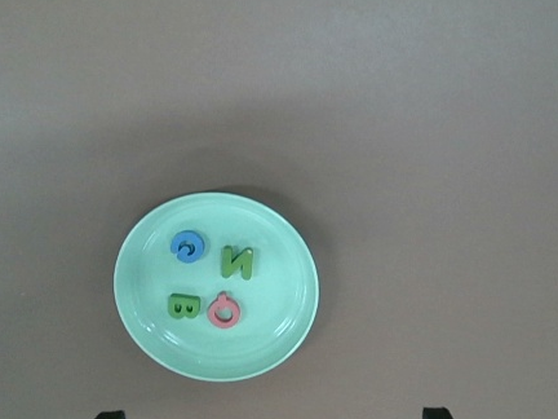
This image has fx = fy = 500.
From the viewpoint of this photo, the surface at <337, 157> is 47 cm away.
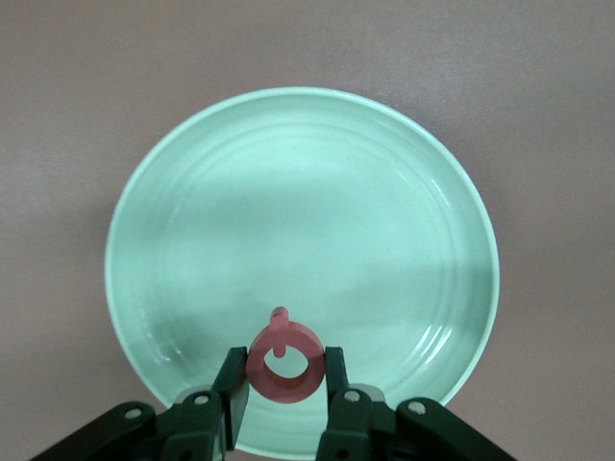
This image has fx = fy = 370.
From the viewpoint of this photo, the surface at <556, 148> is 19 cm away.
